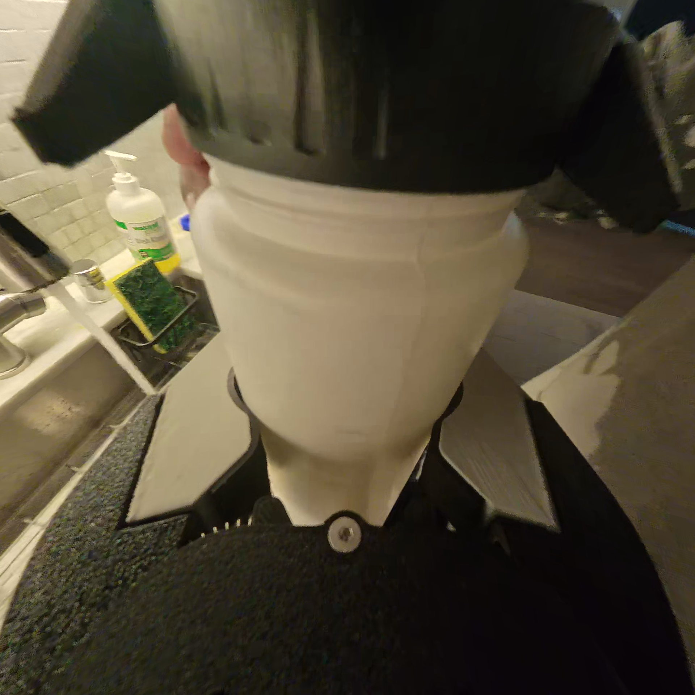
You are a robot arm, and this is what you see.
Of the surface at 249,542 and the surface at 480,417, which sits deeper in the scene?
surface at 480,417

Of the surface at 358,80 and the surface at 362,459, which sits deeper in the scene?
surface at 362,459

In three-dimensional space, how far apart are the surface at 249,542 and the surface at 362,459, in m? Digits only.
0.033

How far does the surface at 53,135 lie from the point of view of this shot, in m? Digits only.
0.038

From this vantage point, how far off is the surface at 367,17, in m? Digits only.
0.029

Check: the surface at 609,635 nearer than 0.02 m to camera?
no

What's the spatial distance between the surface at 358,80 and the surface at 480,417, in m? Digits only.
0.078

